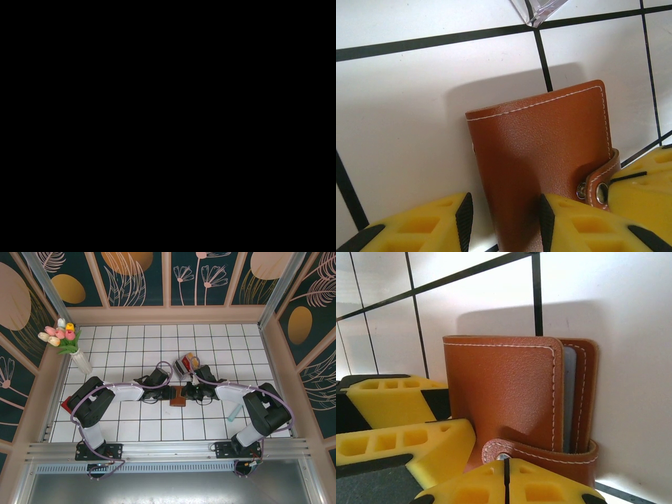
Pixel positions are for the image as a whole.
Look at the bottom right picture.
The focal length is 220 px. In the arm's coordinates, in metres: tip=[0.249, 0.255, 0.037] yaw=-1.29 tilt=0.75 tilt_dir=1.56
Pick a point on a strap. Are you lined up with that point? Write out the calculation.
Strap: at (547, 455)
Where the gripper would land if lowered vertically: (542, 446)
Error right in the image ≈ 0.016 m
Error up in the image ≈ 0.011 m (as if seen from straight overhead; perspective puts the point's pixel below the landing spot)
Image right, in the arm's axes = (cos(yaw), sin(yaw)) = (cos(-1.29), sin(-1.29)) = (0.277, -0.961)
Image up, in the arm's axes = (-sin(yaw), cos(yaw)) = (0.961, 0.277)
Move = error right × image right + error up × image up = 0.016 × (0.277, -0.961) + 0.011 × (0.961, 0.277) = (0.015, -0.012) m
Target = tip + move = (0.249, 0.255) + (0.015, -0.012) = (0.264, 0.243) m
Distance to move = √(0.015² + (-0.012)²) = 0.019 m
Lined up (within 0.02 m)? 0.019 < 0.02, so yes
